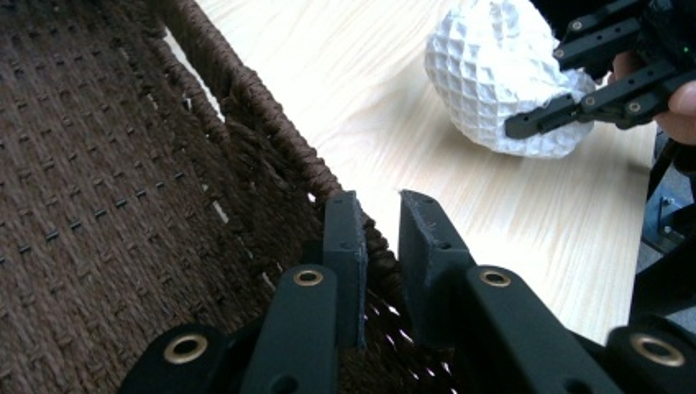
* **farther from viewpoint point (56, 173) vs point (608, 151):** point (608, 151)
* **point-to-point distance point (92, 329)–point (608, 151):** 16.8 inches
* **foreground pick, point (92, 329) vs point (342, 138):** point (92, 329)
* **point (86, 352) → point (56, 173) length:** 4.2 inches
* **relative depth point (690, 201) wrt point (665, 20):** 42.8 inches
